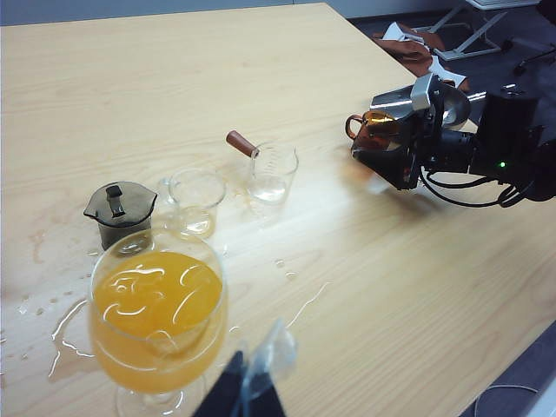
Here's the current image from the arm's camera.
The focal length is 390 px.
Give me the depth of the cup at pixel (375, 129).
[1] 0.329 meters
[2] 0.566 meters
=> 2
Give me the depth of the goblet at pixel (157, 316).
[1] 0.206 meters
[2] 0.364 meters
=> 1
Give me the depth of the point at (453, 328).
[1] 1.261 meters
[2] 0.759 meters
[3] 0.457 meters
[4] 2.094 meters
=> 3
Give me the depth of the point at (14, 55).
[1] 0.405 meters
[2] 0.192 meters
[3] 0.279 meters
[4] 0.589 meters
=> 4
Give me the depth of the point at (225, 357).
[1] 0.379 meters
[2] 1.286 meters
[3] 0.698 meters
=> 1
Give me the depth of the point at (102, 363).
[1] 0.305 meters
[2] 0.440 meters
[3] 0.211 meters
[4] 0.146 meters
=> 3
